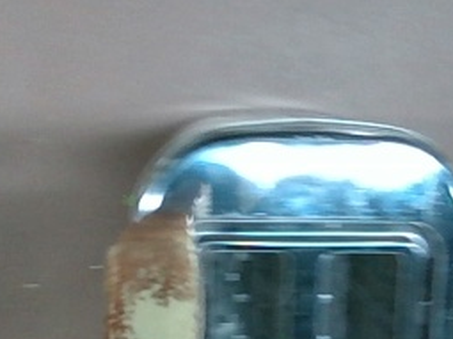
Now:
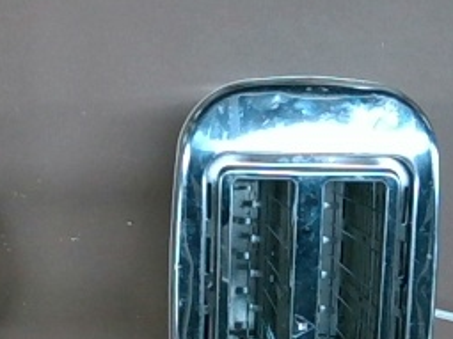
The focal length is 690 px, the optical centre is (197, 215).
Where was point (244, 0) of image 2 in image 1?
[226, 4]
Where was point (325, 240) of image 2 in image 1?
[326, 297]
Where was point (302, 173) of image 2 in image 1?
[298, 243]
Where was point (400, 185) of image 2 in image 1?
[418, 257]
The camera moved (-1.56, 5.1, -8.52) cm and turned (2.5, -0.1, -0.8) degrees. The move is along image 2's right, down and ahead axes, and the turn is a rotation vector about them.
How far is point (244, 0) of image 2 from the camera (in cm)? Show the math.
Match in image 1: (226, 4)
Lens distortion: small
Corrected for the turn = (226, 4) rotated by (-2.5, 0.1, 0.8) degrees = (230, 37)
Parallax in y = 37 - 0 = 37 px
Pixels from centre = 37 - 215 = -178 px
Depth = (focal length * move down - pixels from centre * move ahead) / parallax = (690 * 5.1 - (-178) * (-8.52)) / 37 = (3519 - 1516.56) / 37 = 2002.44 / 37 = 54.1 cm
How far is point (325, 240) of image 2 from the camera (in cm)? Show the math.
Match in image 1: (326, 297)
Lens distortion: small
Corrected for the turn = (326, 297) rotated by (-2.5, 0.1, 0.8) degrees = (327, 330)
Parallax in y = 330 - 240 = 90 px
Pixels from centre = 330 - 215 = 115 px
Depth = (focal length * move down - pixels from centre * move ahead) / parallax = (690 * 5.1 - 115 * (-8.52)) / 90 = (3519 - (-979.8)) / 90 = 4498.8 / 90 = 50.0 cm
